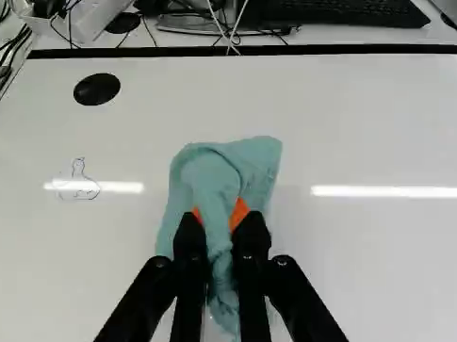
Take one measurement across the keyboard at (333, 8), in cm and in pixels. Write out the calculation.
Real size ≈ 40.9 cm
Opposite edges: (246, 8), (416, 8)
Apparent size = 416 - 246 = 170 px
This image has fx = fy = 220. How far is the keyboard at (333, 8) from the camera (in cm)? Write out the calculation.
Depth = focal length × real size / apparent size = 220 × 40.9 / 170 = 52.9 cm
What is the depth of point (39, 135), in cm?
39.0
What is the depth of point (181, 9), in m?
0.53
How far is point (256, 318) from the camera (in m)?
0.10
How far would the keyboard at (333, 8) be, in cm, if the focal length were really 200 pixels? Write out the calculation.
Depth = focal length × real size / apparent size = 200 × 40.9 / 170 = 48.1 cm
